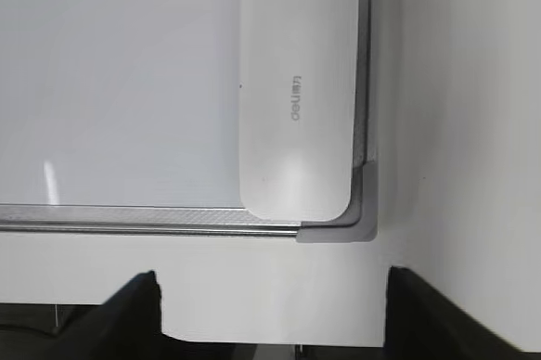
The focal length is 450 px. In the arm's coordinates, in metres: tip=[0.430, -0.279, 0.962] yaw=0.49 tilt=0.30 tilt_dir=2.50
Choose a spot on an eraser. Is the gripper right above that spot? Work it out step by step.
Eraser: at (296, 111)
Spot straight below the gripper: (297, 212)
Offset right in the picture ≈ -0.002 m
Offset up in the picture ≈ 0.056 m
Picture right, in the arm's axes = (cos(yaw), sin(yaw)) = (cos(0.49), sin(0.49)) = (0.882, 0.471)
Picture up, in the arm's axes = (-sin(yaw), cos(yaw)) = (-0.471, 0.882)
Move = offset right * picture right + offset up * picture up = -0.002 * (0.882, 0.471) + 0.056 * (-0.471, 0.882) = (-0.028, 0.048) m
New position = tip + move = (0.430, -0.279) + (-0.028, 0.048) = (0.402, -0.231) m
Distance to move = sqrt((-0.028)^2 + 0.048^2) = 0.056 m
Lined up (within 0.02 m)? 0.056 >= 0.02, so no
